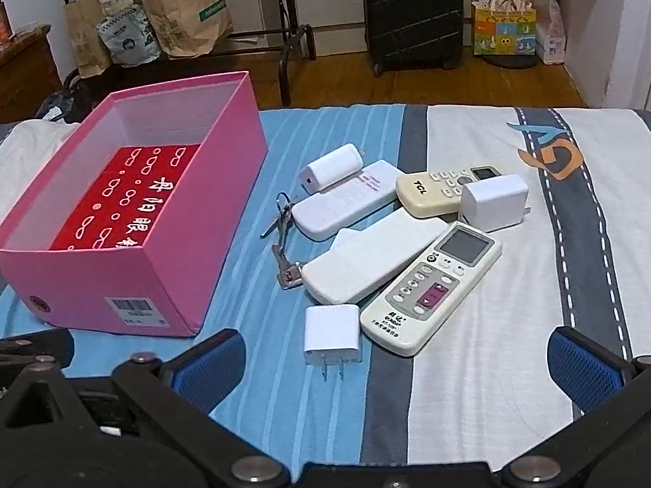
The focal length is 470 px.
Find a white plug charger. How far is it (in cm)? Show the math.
Location: (332, 333)
Edge pixels: (330, 306), (333, 364)
Span in pixels = sqrt((333 - 330)^2 + (364 - 306)^2) = 58 px
Actual span ≈ 4.8 cm
Depth = focal length * actual span / span in pixels = 470 * 4.8 / 58 = 38.9 cm
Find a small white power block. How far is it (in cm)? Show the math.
Location: (332, 165)
Edge pixels: (302, 185), (360, 153)
Span in pixels = sqrt((360 - 302)^2 + (185 - 153)^2) = 66 px
Actual span ≈ 7.2 cm
Depth = focal length * actual span / span in pixels = 470 * 7.2 / 66 = 51.3 cm
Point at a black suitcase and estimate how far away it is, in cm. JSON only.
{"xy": [411, 0], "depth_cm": 158.0}
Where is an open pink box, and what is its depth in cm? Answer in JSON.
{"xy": [104, 288], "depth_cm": 34.2}
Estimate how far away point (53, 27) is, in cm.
145.8
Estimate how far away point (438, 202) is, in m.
0.46
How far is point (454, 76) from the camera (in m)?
1.75
